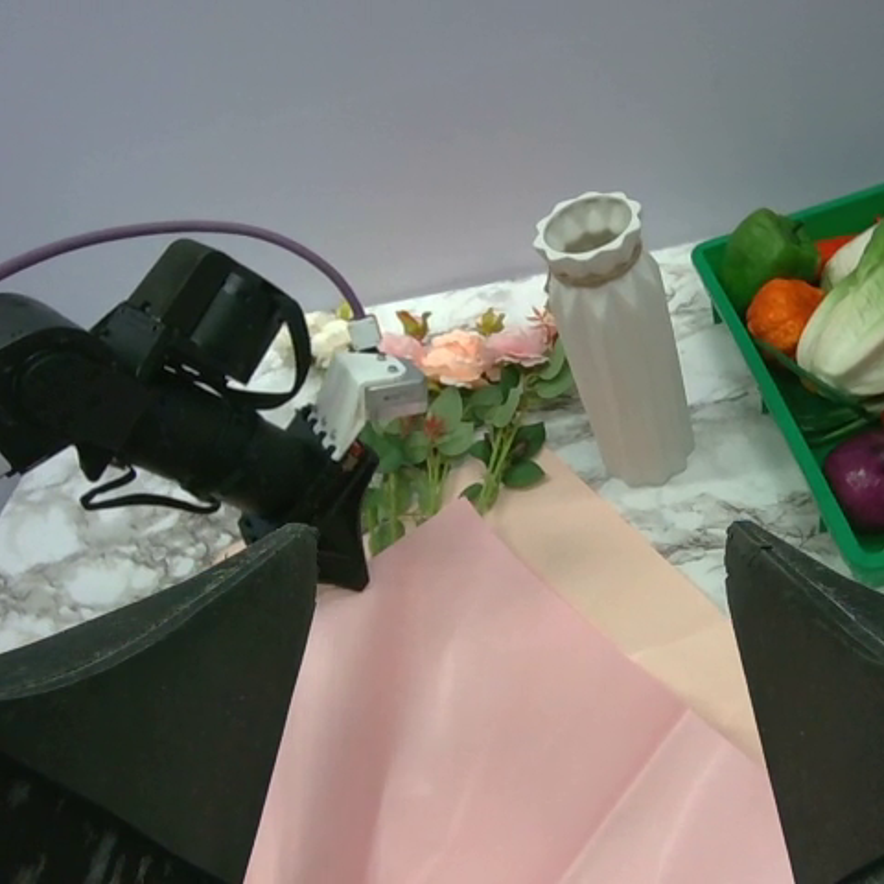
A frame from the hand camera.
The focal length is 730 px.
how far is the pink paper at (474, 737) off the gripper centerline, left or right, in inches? Left by 2 in.
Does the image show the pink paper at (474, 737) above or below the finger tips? Below.
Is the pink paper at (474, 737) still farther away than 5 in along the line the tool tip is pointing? No.
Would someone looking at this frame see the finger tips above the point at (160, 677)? Yes.
